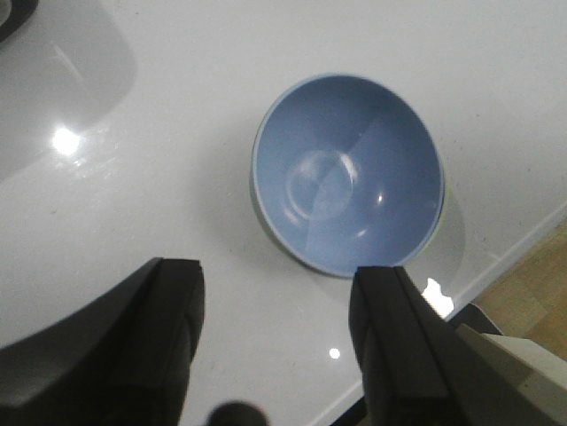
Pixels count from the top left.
[request] Tell me the distance between the camera and the surface at (182, 393). Report lengths in millimetres. A rough figure will do.
[reply] Roughly 93 mm.
[request] Can you tell me which is farther away, the surface at (426, 68) or the surface at (403, 390)?
[reply] The surface at (426, 68).
[request] How far does the camera sit from the surface at (162, 324)? Report lengths in millimetres. A rough figure will do.
[reply] Roughly 90 mm.
[request] What depth would a depth sensor at the camera report for the surface at (320, 42)? Report lengths in millimetres. A rough figure will do.
[reply] Roughly 379 mm.
[request] is the surface at (300, 346) closer than 200 mm to the camera
[reply] No.
[request] i need the depth for the surface at (419, 256)
Report lengths in millimetres. A rough figure will do.
[reply] Roughly 342 mm.
